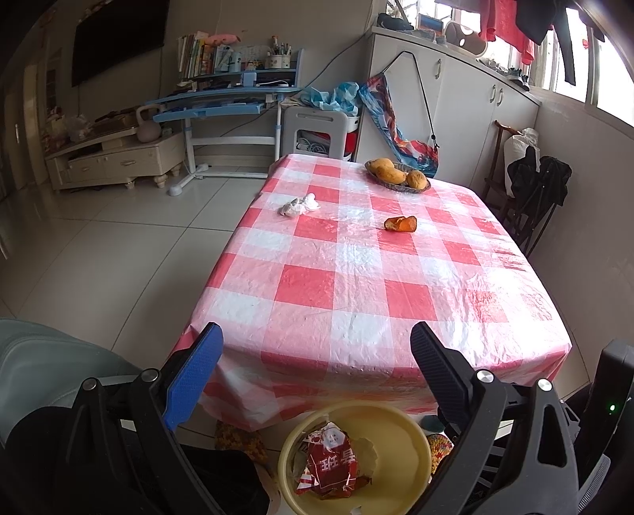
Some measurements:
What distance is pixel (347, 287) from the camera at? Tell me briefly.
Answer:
Its depth is about 0.250m.
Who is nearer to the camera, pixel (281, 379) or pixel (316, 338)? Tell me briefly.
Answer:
Pretty sure it's pixel (316, 338).
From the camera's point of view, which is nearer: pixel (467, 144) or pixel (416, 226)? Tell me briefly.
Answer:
Pixel (416, 226) is nearer.
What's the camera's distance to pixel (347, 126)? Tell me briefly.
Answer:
1.096m.
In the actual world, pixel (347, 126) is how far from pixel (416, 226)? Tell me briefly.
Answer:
It comes to 0.968m.
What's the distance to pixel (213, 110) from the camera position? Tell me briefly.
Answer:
0.851m or so.
